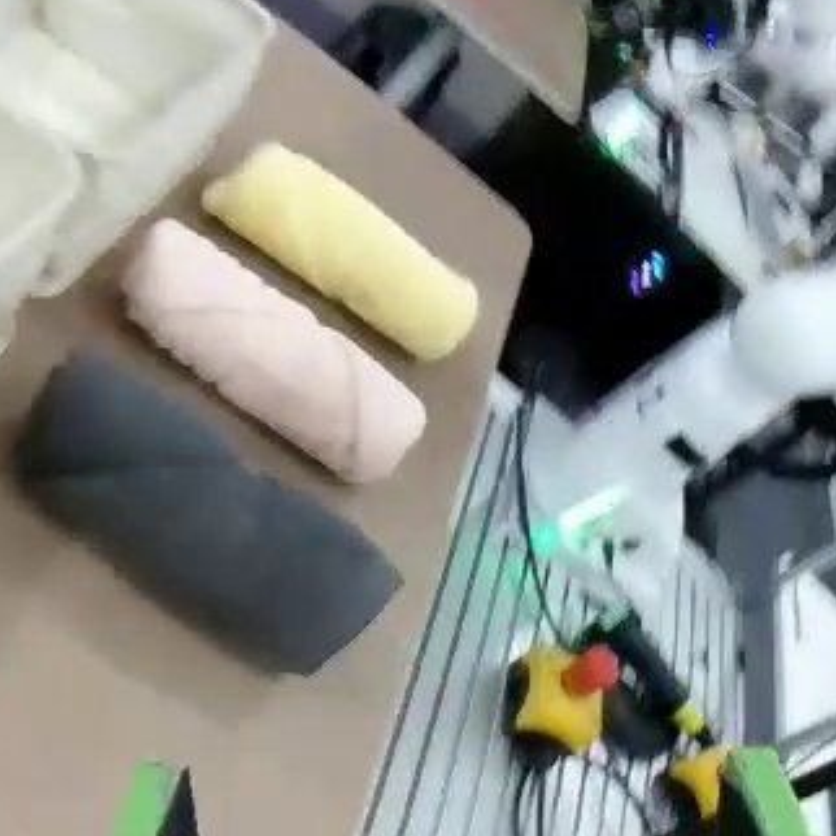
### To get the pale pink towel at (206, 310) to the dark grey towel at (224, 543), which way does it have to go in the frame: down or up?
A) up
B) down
B

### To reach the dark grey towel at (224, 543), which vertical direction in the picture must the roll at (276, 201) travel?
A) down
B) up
A

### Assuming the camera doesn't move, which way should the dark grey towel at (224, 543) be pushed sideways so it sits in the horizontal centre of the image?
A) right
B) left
A

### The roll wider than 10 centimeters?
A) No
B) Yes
A

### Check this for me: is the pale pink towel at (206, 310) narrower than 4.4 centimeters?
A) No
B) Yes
A

